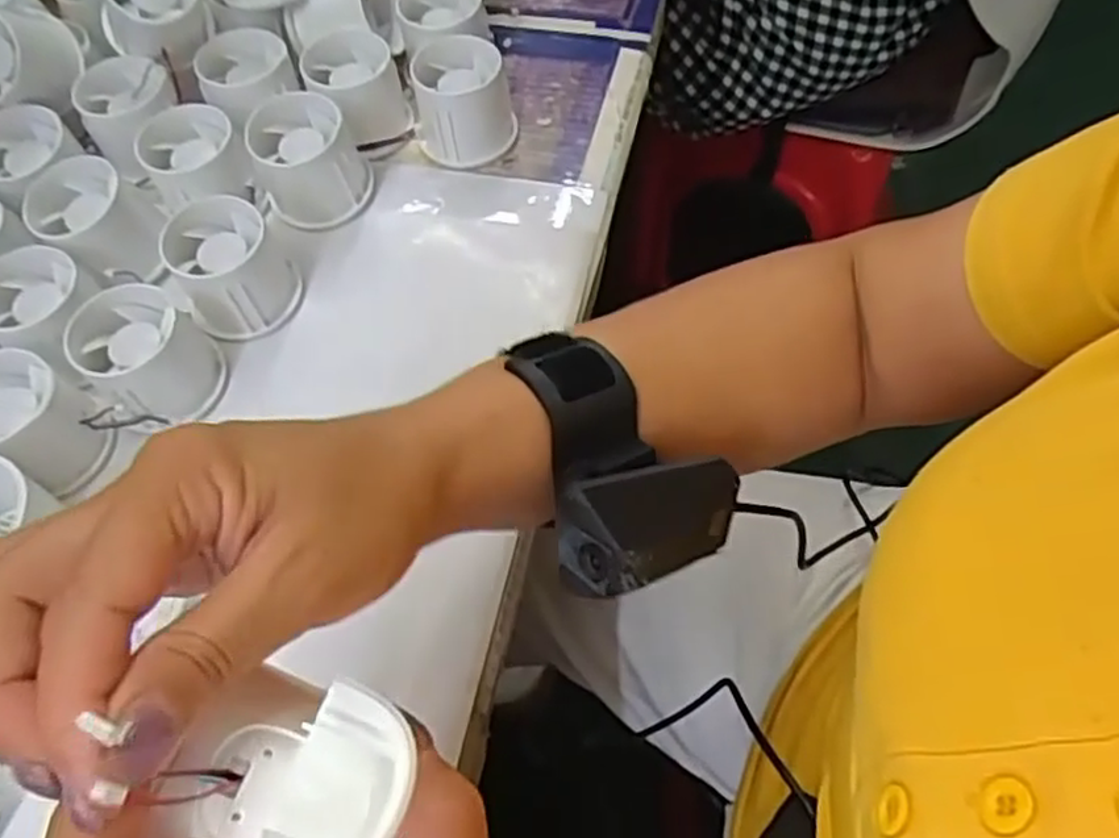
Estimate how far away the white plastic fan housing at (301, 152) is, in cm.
46.7
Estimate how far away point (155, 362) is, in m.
0.38
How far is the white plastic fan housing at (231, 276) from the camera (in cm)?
43.3
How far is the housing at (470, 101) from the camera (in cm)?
48.5
